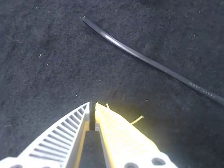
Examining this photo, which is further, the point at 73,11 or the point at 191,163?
the point at 73,11

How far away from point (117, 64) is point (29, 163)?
0.089 meters

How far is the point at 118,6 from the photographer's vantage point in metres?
0.141

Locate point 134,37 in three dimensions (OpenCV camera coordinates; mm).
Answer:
(18, -37, 137)

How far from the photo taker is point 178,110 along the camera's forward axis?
0.129m

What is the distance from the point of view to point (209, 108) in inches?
4.99

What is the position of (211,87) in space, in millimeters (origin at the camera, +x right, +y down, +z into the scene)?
(72, 2, 128)

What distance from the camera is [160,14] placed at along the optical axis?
0.451ft

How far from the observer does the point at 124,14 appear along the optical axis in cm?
14.0

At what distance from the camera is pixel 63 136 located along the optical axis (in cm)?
9.1

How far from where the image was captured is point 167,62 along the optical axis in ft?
0.436

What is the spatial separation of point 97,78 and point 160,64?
5.0 cm

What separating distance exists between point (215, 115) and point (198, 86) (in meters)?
0.023

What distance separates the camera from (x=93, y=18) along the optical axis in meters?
0.142

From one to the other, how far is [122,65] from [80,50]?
36 mm
